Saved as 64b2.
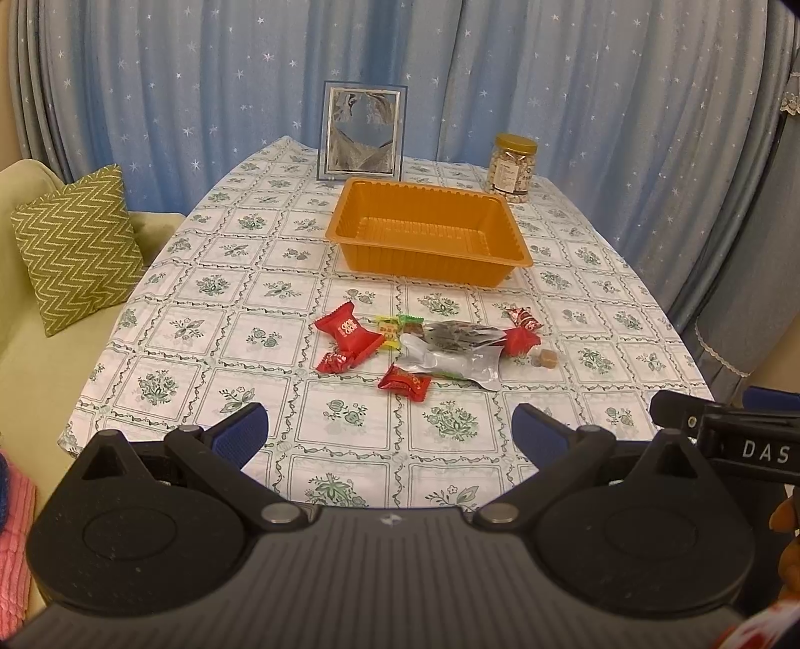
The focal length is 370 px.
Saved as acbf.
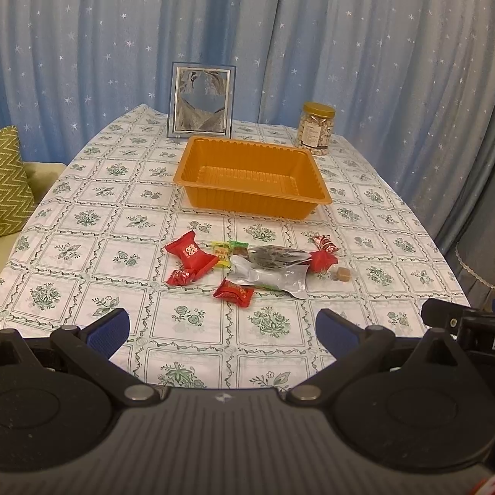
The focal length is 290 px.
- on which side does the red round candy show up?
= right
